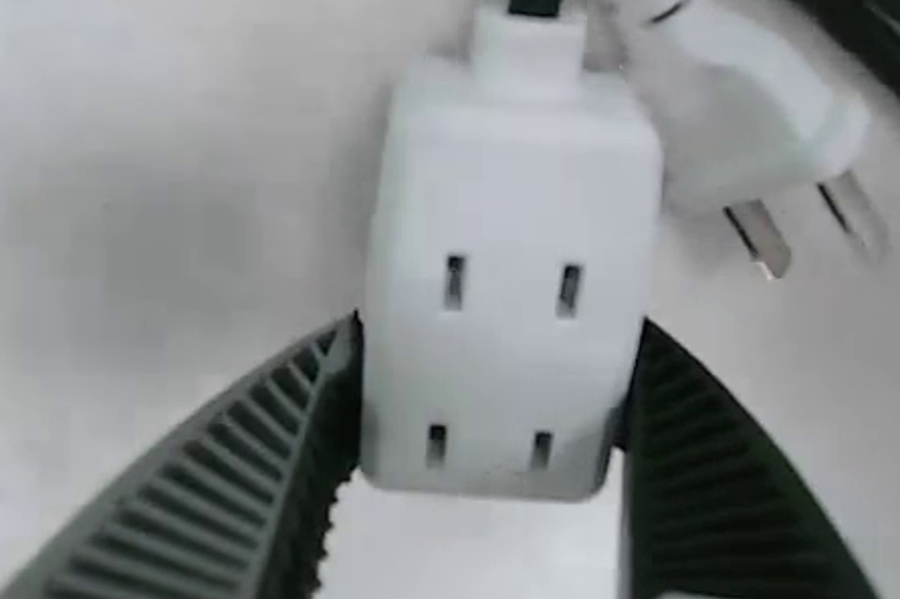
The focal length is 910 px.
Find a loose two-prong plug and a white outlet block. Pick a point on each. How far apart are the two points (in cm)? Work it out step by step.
Loose two-prong plug: pixel (747, 120), depth: about 11.4 cm
White outlet block: pixel (511, 204), depth: about 9.7 cm
Gap in the image plane: about 3.2 cm
Depth gap = 11.4 - 9.7 = 1.7 cm
Straight-line distance = sqrt(gap in the image plane^2 + depth gap^2) = sqrt(3.2^2 + 1.7^2) = 3.6 cm
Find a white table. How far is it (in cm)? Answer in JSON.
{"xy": [25, 1], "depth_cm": 10.9}
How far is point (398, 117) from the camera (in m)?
0.099
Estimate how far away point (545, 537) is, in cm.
16.9
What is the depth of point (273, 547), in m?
0.086
